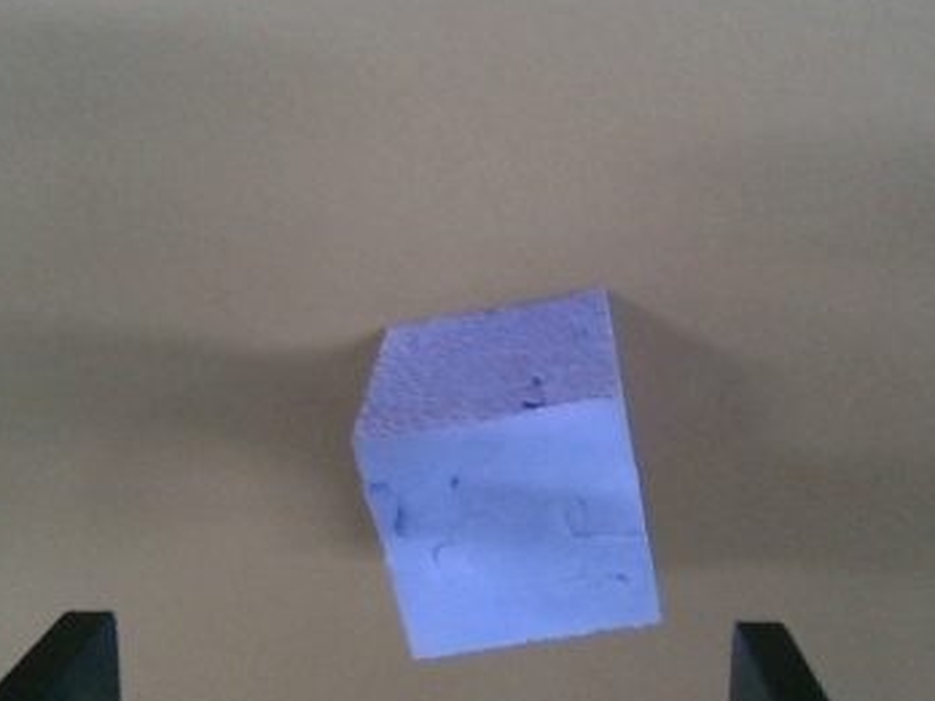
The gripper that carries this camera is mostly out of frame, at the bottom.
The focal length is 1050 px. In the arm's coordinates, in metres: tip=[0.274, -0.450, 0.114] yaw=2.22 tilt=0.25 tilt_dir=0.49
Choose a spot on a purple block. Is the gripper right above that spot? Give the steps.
Purple block: at (511, 484)
Spot straight below the gripper: (454, 474)
Offset right in the image ≈ 0.012 m
Offset up in the image ≈ -0.002 m
Image right, in the arm's axes = (cos(yaw), sin(yaw)) = (cos(2.22), sin(2.22)) = (-0.605, 0.797)
Image up, in the arm's axes = (-sin(yaw), cos(yaw)) = (-0.797, -0.605)
Move = offset right × image right + offset up × image up = 0.012 × (-0.605, 0.797) + (-0.002) × (-0.797, -0.605) = (-0.006, 0.011) m
Goal = tip + move = (0.274, -0.450) + (-0.006, 0.011) = (0.268, -0.439) m
Distance to move = √((-0.006)² + 0.011²) = 0.013 m
Lined up (within 0.02 m)? 0.013 < 0.02, so yes
